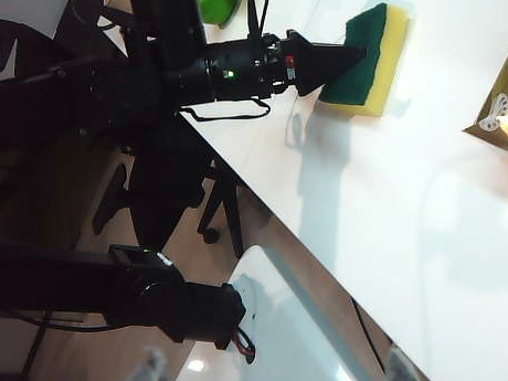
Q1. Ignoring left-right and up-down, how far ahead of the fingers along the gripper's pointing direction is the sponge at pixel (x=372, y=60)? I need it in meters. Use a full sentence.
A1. The forward offset of the sponge at pixel (x=372, y=60) from the gripper's fingertips along the tool axis is 0.396 m.

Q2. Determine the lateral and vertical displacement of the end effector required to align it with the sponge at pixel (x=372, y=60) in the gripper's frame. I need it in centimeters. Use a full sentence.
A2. In gripper coordinates, pointing the fingers straight at the sponge at pixel (x=372, y=60) calls for a shift of 4.4 cm right and 8.5 cm down.

